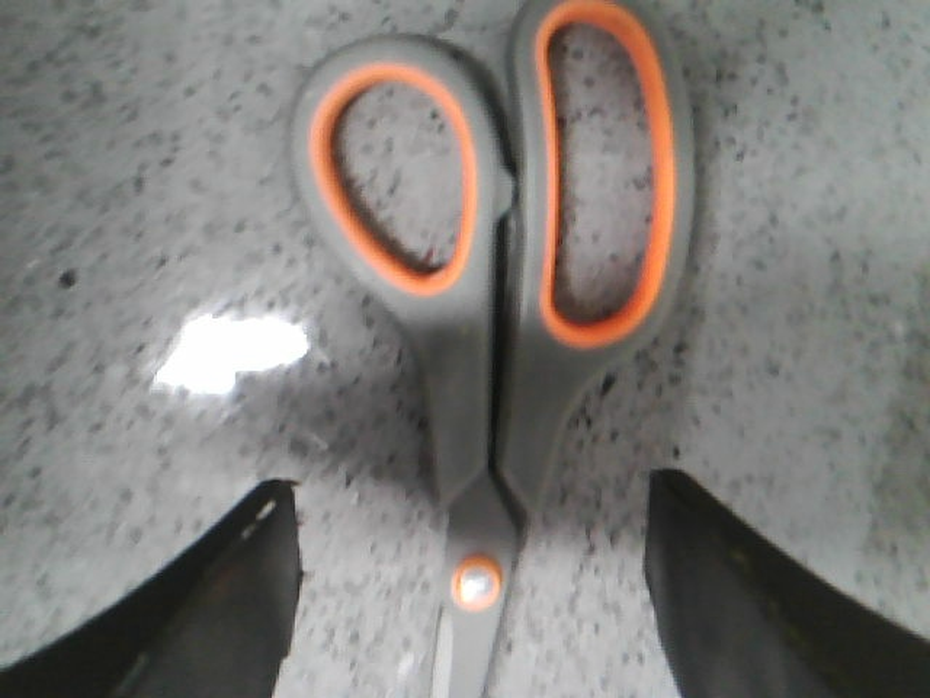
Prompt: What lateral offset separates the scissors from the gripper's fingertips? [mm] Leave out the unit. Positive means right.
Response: 7

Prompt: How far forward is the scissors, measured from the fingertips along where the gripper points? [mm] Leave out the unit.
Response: 38

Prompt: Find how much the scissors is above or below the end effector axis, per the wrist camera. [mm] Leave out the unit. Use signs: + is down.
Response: -13

